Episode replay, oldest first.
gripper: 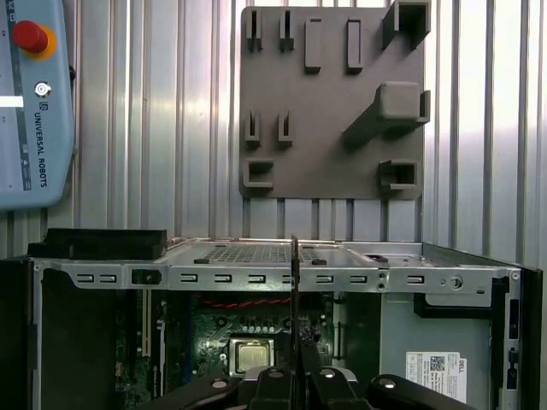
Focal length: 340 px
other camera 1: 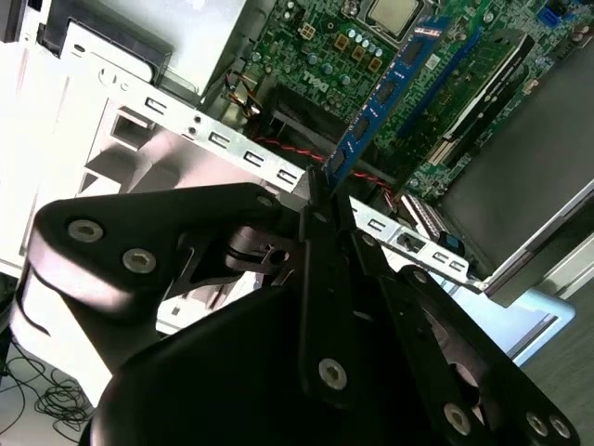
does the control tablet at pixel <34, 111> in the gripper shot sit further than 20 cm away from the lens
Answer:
Yes.
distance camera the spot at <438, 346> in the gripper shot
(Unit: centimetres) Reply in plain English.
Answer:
23.4 cm or so.
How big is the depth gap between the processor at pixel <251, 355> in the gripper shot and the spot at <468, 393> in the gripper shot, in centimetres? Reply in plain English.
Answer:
I'd say 13.7 cm.
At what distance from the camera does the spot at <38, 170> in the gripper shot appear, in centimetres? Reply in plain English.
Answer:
Roughly 35.6 cm from the viewpoint.
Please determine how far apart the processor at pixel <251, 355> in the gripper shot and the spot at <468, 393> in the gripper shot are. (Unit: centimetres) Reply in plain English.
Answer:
~21.4 cm
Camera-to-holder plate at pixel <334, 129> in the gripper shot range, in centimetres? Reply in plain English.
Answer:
38.1 cm or so.
